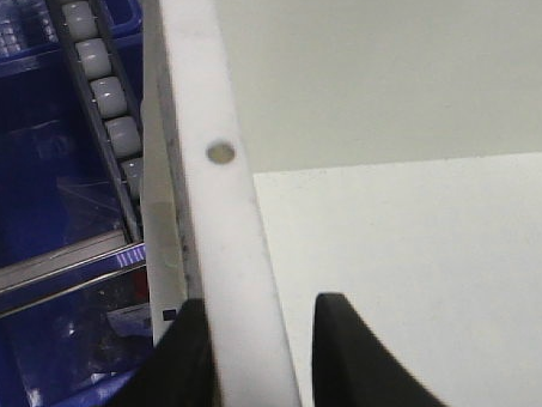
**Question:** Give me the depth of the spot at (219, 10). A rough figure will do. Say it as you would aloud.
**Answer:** twenty-two centimetres

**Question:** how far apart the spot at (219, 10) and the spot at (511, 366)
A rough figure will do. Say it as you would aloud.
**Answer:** twenty-four centimetres

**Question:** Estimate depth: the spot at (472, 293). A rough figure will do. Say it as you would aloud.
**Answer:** thirty-four centimetres

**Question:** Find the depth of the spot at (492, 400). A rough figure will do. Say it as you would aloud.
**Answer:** thirty-one centimetres

